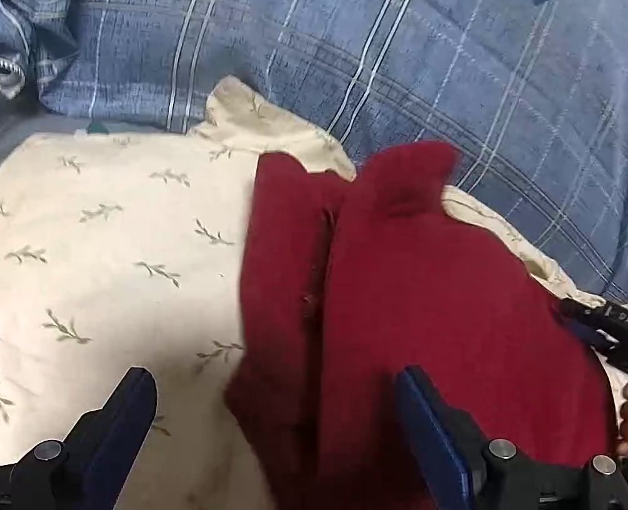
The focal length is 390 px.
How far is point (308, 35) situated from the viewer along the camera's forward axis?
249 millimetres

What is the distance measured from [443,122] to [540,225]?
179 mm

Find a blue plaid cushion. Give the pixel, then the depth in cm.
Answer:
[333,30], 25.1 cm

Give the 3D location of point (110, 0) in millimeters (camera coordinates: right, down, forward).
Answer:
(-141, -188, 204)

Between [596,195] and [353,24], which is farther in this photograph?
[596,195]

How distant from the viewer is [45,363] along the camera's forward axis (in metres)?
0.131

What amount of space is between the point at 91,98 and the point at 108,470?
0.279 meters

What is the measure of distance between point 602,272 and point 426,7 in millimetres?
422

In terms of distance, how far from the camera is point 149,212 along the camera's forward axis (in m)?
0.207

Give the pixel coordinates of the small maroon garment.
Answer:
(402, 343)

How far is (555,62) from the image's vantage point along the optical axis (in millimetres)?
289

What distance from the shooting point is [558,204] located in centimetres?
36.6

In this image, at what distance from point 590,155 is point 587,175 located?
2.3 centimetres

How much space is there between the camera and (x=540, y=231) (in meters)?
0.380

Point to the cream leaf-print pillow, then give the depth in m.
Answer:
[71,280], 0.161 m

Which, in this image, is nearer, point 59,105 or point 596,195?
point 59,105

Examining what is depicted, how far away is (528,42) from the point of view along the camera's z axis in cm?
27.9

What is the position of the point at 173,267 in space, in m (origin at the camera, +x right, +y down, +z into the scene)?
(-0.074, 0.007, 0.193)

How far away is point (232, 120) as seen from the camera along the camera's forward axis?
264mm
